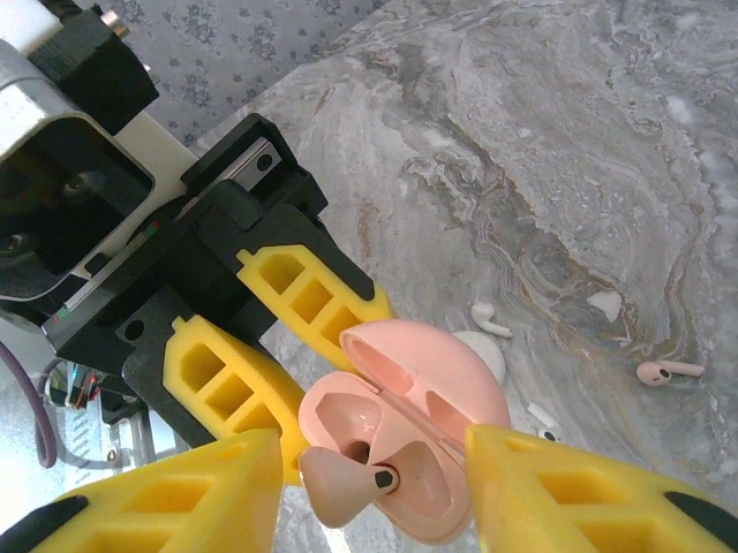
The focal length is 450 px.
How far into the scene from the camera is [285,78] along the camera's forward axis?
2.039ft

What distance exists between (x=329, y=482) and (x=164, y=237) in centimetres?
8.9

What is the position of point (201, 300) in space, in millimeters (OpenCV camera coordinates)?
(-56, 8, 148)

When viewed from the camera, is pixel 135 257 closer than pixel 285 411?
No

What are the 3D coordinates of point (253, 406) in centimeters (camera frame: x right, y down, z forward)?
(-3.1, 3.4, 11.9)

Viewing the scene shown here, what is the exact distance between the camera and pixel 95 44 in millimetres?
105

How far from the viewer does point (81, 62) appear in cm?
10.5

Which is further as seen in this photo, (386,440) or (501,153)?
(501,153)

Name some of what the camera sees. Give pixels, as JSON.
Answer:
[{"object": "white rounded case", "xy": [484, 351]}]

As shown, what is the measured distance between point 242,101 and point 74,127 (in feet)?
2.140

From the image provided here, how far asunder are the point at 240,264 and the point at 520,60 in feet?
1.400

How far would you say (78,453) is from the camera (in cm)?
39.6

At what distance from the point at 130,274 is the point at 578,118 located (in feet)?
1.224

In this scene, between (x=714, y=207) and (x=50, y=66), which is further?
(x=714, y=207)

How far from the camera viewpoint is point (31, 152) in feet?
0.274

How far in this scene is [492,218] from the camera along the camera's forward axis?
35.8 cm

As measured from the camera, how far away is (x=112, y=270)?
5.50 inches

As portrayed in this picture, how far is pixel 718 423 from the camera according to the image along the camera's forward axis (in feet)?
0.761
